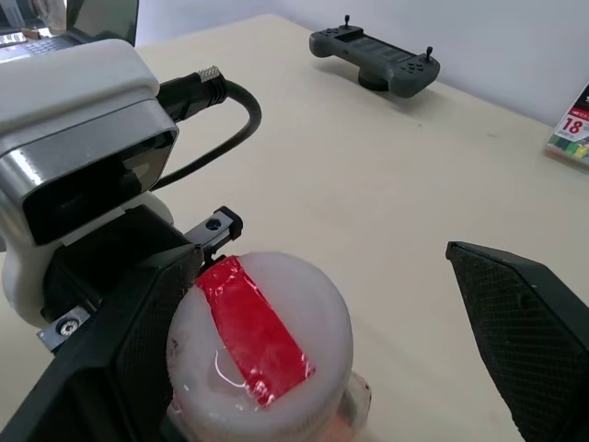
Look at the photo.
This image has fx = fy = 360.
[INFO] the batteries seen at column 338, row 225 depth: Not in frame.
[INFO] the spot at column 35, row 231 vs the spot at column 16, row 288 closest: The spot at column 35, row 231.
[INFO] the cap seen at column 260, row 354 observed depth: 80 millimetres.
